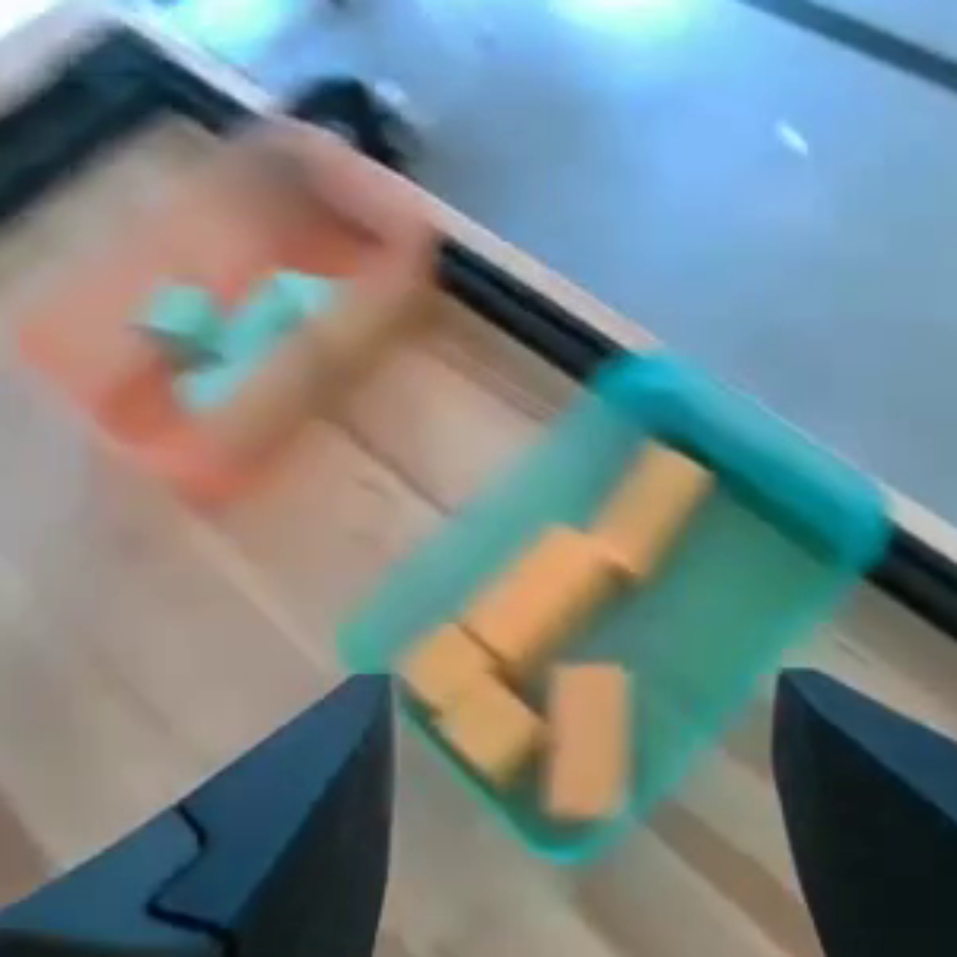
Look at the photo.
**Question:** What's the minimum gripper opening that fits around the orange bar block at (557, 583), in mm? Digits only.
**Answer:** 40

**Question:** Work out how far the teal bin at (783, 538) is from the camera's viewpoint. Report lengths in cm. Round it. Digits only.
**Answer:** 45

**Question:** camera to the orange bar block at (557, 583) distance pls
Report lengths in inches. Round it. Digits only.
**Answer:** 17

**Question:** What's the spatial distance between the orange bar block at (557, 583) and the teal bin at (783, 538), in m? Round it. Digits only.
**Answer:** 0.10

